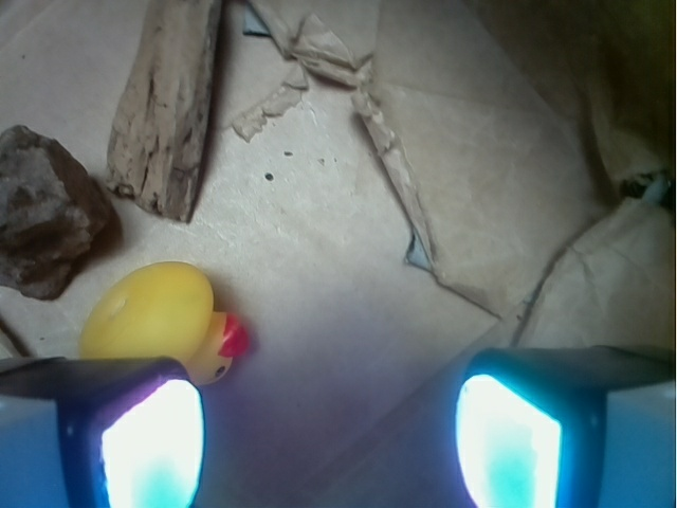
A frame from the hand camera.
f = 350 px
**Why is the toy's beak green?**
The toy duck's beak is actually red, not green.

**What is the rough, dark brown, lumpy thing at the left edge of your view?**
It looks like a rock.

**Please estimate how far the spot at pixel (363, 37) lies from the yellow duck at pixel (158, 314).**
roughly 9.3 centimeters

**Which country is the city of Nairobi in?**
Nairobi is in Kenya.

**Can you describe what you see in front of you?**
I'm looking at a surface covered in creased, torn brown paper, with a few things on its left side: a piece of weathered wood, a rough brown rock and a yellow rubber duck. Two brightly glowing gripper fingers show at the bottom of my view.

